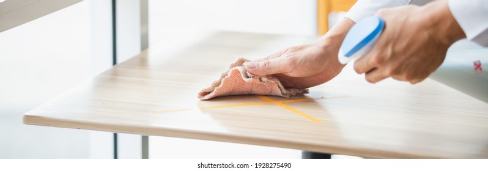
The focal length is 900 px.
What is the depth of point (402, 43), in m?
1.19
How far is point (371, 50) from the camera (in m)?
1.20
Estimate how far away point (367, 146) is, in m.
1.16
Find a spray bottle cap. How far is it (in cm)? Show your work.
Pixel: (361, 38)
Edge pixels: (339, 61), (380, 18)
Size in the image = sqrt((380 - 339)^2 + (61 - 18)^2) = 59 px
Real size ≈ 7.9 cm
Distance = focal length * real size / size in the image = 900 * 7.9 / 59 = 120.5 cm
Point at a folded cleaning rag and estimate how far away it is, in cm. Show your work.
Pixel: (246, 83)
Edge pixels: (198, 92), (307, 90)
Size in the image = sqrt((307 - 198)^2 + (92 - 90)^2) = 109 px
Real size ≈ 16.7 cm
Distance = focal length * real size / size in the image = 900 * 16.7 / 109 = 137.9 cm
